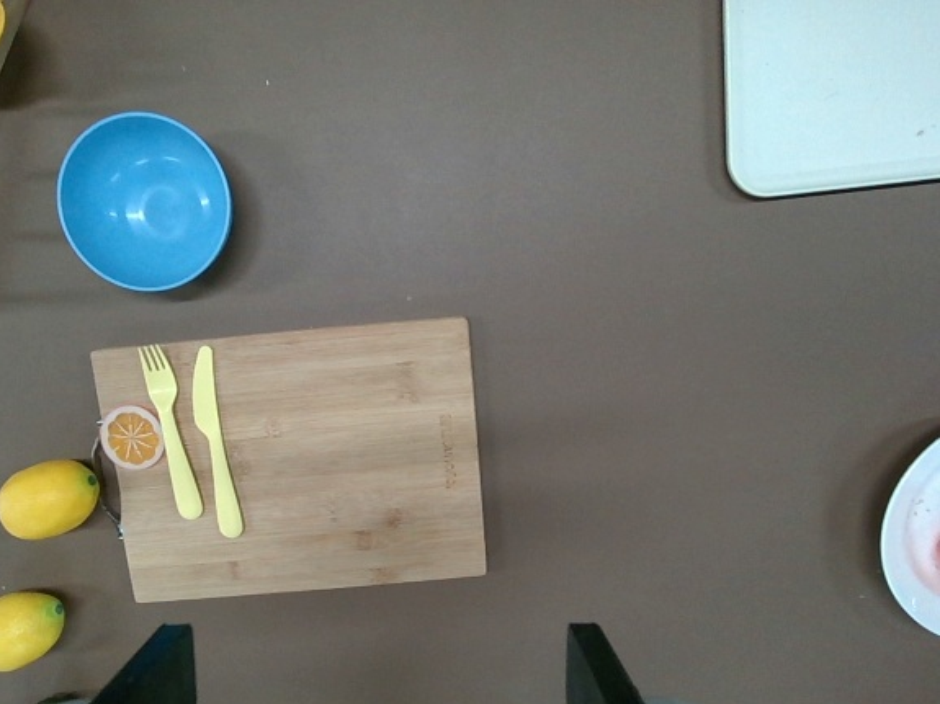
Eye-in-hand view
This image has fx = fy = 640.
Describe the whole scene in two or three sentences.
A wooden cutting board lies on a brownish-grey surface, with a yellow fork, a yellow knife and a toy-like orange slice on it. A blue bowl sits above the board, and two lemons are at the left. A pale tray and a white dish are partly visible at the right, and two dark gripper fingers show at the bottom edge.
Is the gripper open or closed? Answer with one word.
Open
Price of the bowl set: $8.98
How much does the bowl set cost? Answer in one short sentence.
The bowl set costs $8.98.
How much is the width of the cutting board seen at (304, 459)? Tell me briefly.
About 23.7cm, judging by the image.
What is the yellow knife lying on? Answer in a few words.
A wooden cutting board.
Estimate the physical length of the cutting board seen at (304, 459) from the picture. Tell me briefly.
It's 33.9cm long.
